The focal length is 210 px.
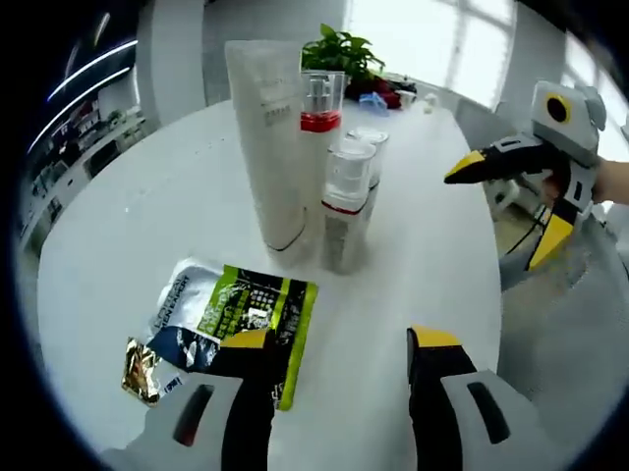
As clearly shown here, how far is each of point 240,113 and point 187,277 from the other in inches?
6.84

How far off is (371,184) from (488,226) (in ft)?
0.86

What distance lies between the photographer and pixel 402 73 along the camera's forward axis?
1489 mm

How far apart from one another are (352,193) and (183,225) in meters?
0.23

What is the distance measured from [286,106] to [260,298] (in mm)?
152

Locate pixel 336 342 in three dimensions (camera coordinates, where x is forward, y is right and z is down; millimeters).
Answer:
(157, 1, 83)

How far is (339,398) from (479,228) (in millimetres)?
302

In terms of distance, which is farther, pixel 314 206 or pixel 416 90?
pixel 416 90

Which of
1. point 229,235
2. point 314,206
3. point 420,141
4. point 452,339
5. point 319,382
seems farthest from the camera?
point 420,141

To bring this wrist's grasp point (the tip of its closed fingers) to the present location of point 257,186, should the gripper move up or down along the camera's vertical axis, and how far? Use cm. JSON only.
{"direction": "up", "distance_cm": 8.5}

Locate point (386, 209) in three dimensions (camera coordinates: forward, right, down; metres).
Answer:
(0.273, 0.069, -0.044)

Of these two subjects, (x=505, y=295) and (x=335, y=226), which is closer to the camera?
(x=335, y=226)

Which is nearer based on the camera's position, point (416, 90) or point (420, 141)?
point (420, 141)

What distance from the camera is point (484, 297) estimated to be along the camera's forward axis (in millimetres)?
191

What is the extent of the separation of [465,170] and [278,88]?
15.4 centimetres

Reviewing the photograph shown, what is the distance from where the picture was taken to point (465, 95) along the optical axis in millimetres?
1347

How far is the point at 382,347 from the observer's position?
0.16 meters

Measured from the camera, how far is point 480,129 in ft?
3.18

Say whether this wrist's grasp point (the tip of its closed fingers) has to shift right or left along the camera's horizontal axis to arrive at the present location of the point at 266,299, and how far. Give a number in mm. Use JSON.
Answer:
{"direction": "left", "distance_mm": 58}

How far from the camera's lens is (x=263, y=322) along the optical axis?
0.16 m

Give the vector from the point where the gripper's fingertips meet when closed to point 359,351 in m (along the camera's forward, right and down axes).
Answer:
(0.029, 0.022, 0.039)

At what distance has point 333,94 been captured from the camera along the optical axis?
13.1cm

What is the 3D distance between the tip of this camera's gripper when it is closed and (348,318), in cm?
5.2

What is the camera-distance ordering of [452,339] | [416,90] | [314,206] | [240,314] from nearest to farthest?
[452,339] → [240,314] → [314,206] → [416,90]

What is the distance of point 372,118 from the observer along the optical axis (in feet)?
1.93

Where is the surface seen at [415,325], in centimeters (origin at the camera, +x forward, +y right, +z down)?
(17.1, 7.3, 7.7)

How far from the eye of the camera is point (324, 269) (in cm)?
20.3
